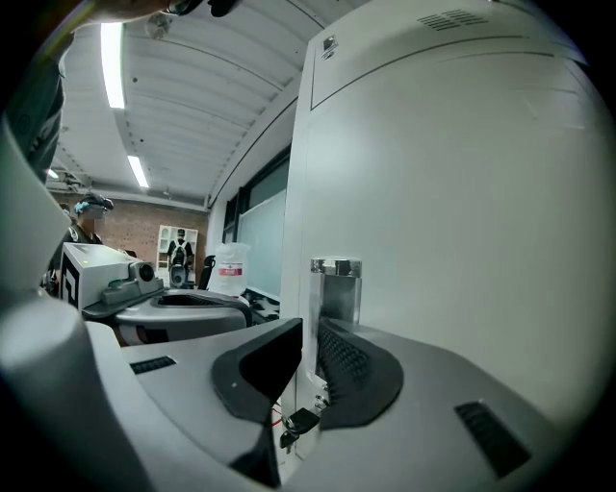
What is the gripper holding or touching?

Its jaws are around or right up against a shiny metal handle, though it's hard to tell if they have closed on it.

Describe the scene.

A grey gripper with black pads is close to a large, pale cabinet-like surface with a shiny metal handle. Behind it is a room with a white ceiling, strip lights and a brick wall. A person wearing headgear is on the left, near some white and grey equipment.

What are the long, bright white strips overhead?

Ceiling lights

Give the depth of the chrome handle at (336, 287) relative to the camera.

10.7 centimeters

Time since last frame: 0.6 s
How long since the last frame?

It has been 0.6 s since the last frame.

